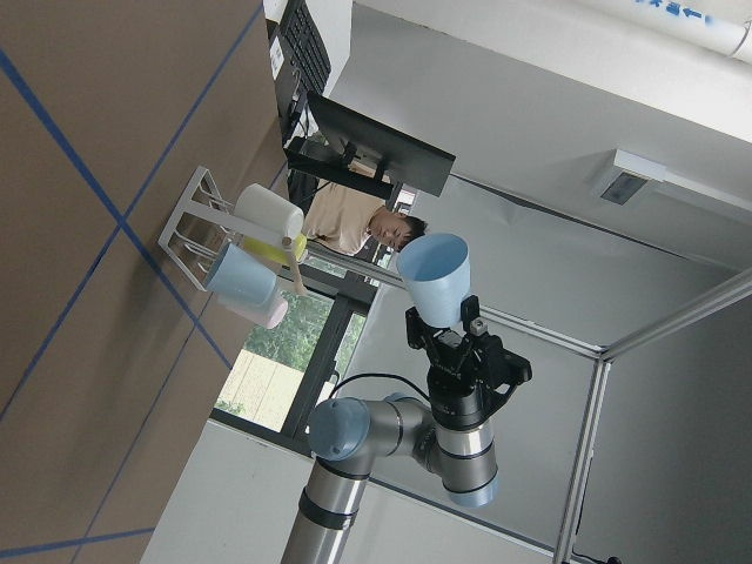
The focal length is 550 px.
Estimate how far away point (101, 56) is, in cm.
51.4
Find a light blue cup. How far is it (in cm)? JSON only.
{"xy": [435, 261], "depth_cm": 70.1}
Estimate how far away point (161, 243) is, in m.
0.763
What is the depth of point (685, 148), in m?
2.378
